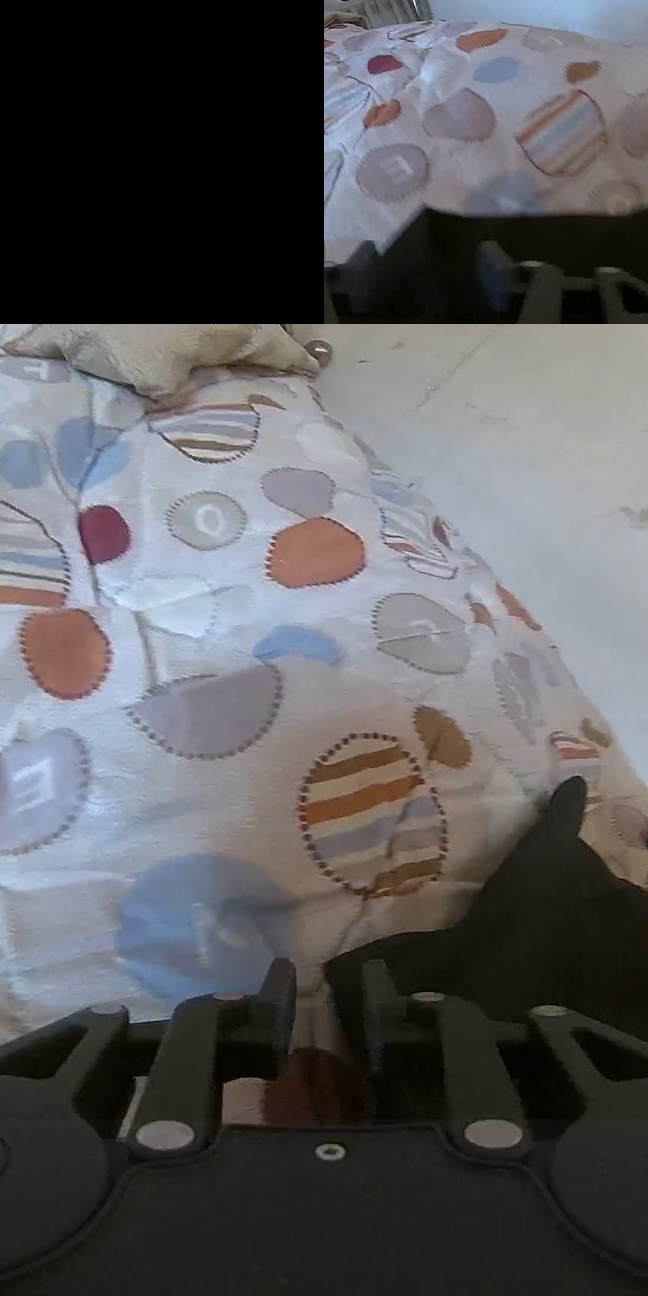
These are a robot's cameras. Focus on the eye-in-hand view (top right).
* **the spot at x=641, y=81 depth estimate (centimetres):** 29.0
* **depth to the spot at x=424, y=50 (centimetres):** 41.8
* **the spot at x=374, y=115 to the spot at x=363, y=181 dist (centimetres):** 8.3
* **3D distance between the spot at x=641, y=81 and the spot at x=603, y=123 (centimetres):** 5.9
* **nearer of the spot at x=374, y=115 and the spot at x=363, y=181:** spot at x=363, y=181
